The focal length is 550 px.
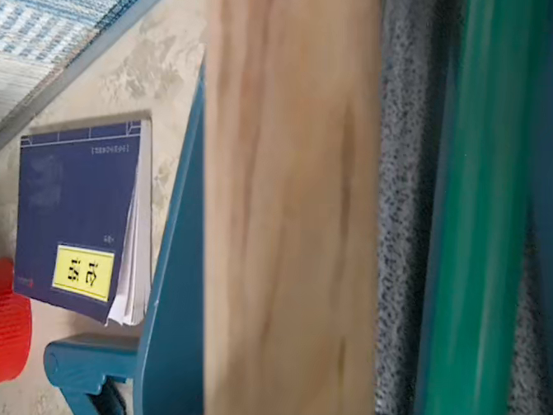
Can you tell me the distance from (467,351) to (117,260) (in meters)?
0.287

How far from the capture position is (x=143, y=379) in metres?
0.284

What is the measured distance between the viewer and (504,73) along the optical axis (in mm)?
142

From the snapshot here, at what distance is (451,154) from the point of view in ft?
0.503

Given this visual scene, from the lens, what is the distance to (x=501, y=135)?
0.143m

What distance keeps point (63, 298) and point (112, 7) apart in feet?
0.711

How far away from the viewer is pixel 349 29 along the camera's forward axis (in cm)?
6.2

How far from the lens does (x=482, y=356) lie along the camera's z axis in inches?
5.89

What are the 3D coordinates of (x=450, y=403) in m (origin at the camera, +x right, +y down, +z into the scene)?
(0.047, 0.048, 0.153)

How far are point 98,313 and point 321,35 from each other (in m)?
0.368

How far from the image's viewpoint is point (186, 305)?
0.281m

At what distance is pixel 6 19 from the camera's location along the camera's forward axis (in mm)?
427

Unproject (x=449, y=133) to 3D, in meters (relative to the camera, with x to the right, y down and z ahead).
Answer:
(0.050, -0.021, 0.158)

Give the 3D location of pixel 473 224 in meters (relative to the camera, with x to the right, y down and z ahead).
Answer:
(0.052, 0.004, 0.147)

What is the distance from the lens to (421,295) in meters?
0.164
